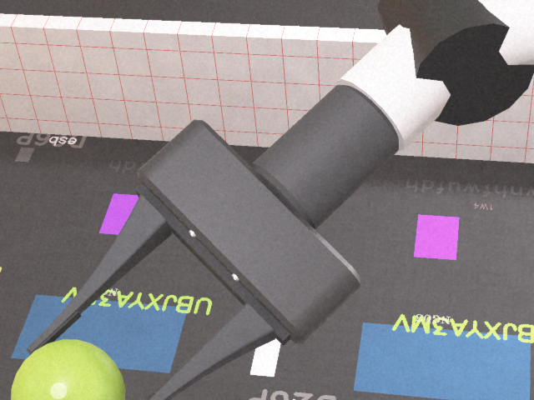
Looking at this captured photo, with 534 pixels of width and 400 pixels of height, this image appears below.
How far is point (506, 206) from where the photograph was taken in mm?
1127

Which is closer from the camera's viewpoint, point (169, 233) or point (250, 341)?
point (250, 341)

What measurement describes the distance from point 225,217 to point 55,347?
0.374 feet

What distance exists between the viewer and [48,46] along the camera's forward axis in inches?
45.81

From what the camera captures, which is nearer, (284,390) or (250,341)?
(250,341)

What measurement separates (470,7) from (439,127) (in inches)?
20.40

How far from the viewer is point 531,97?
43.61 inches

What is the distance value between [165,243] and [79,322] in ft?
0.387

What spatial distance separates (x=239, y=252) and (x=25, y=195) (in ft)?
1.983

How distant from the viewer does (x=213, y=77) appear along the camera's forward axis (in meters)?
1.157

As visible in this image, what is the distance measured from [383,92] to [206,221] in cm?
12.1

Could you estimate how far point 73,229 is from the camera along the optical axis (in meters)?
1.148

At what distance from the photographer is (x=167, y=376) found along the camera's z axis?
3.323 ft

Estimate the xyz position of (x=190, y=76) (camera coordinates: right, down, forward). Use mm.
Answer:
(-76, -123, 1160)

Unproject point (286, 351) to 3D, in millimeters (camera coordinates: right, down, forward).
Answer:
(17, 133, 1022)

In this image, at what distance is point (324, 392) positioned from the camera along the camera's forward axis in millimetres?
989

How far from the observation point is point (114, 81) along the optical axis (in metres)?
1.182

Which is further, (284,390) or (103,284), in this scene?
(284,390)

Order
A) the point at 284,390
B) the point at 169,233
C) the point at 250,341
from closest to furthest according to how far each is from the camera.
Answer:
1. the point at 250,341
2. the point at 169,233
3. the point at 284,390

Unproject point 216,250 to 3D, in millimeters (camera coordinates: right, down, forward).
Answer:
(-27, 27, 631)

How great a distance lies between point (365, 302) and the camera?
1.055 meters

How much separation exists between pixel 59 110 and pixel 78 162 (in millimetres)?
59

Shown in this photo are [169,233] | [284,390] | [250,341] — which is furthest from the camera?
[284,390]
